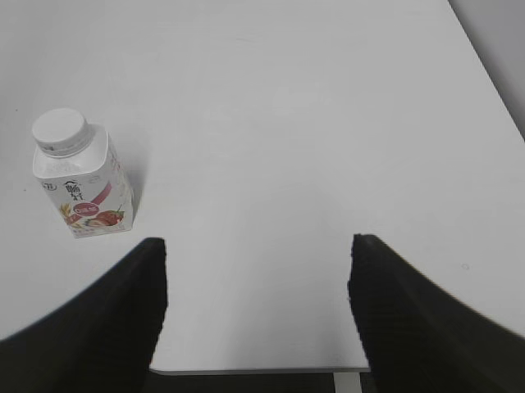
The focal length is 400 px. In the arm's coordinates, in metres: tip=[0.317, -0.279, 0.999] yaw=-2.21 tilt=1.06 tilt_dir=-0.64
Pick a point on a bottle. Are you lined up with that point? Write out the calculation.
Bottle: pixel (84, 184)
Going straight down, the gripper lands: below the picture
Error right in the picture ~ -0.134 m
Error up in the picture ~ 0.137 m
Picture right, in the arm's axes = (cos(yaw), sin(yaw)) = (cos(-2.21), sin(-2.21)) = (-0.597, -0.803)
Picture up, in the arm's axes = (-sin(yaw), cos(yaw)) = (0.803, -0.597)
Move = error right * picture right + error up * picture up = -0.134 * (-0.597, -0.803) + 0.137 * (0.803, -0.597) = (0.190, 0.026) m
Goal = tip + move = (0.317, -0.279) + (0.190, 0.026) = (0.507, -0.253) m
Length of the move = sqrt(0.190**2 + 0.026**2) = 0.192 m
Lined up (within 0.02 m)? 0.192 >= 0.02, so no
